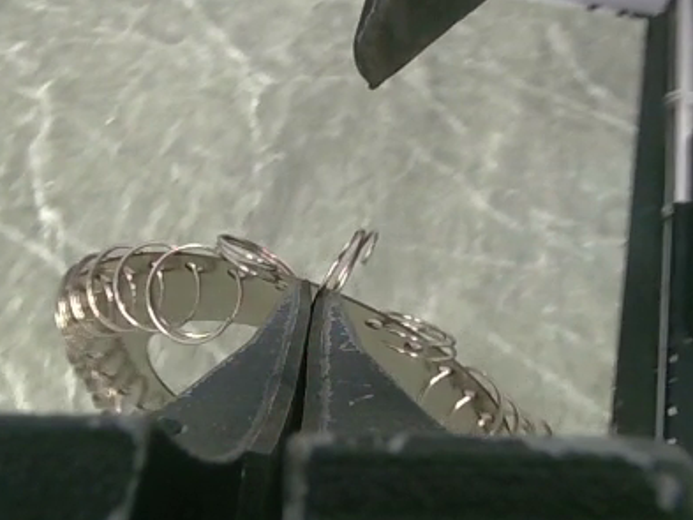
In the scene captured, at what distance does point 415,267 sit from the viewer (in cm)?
50.9

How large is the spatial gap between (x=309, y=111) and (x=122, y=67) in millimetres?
181

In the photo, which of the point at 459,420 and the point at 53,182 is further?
the point at 53,182

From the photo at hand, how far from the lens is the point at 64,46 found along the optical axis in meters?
0.632

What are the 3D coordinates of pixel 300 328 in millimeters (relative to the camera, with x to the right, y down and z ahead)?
(-8, 12, 118)

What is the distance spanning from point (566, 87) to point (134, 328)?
51.5 centimetres

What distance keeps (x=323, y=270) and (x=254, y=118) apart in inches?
6.37

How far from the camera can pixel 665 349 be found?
476mm

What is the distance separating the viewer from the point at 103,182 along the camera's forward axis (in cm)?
55.0

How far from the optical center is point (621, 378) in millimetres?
467

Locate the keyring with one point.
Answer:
(161, 297)

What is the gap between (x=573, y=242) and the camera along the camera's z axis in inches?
20.43

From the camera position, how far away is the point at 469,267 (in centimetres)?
50.8

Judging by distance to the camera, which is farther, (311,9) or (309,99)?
(311,9)

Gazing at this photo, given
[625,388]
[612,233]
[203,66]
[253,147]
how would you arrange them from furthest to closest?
[203,66] → [253,147] → [612,233] → [625,388]

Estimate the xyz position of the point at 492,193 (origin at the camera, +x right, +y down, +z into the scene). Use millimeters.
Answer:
(115, -53, 543)

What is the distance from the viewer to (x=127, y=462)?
0.035 meters

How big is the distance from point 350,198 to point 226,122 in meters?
0.132
